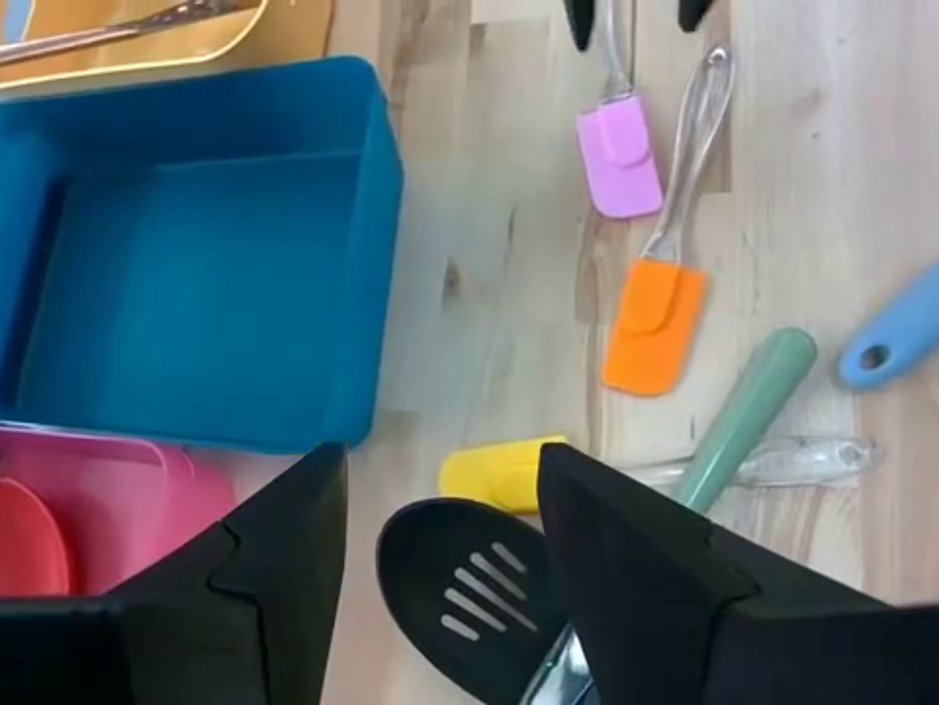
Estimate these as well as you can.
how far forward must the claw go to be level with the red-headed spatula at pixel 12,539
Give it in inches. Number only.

7.6

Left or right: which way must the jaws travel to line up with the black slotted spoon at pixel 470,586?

right

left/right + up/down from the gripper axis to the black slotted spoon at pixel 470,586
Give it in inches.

1.0 to the right, 4.9 down

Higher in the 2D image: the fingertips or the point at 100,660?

the fingertips

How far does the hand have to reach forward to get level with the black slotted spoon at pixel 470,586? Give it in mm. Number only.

120

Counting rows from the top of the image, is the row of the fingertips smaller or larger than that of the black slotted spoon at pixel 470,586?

smaller

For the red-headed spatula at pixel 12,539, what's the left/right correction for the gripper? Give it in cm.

21.7 to the left

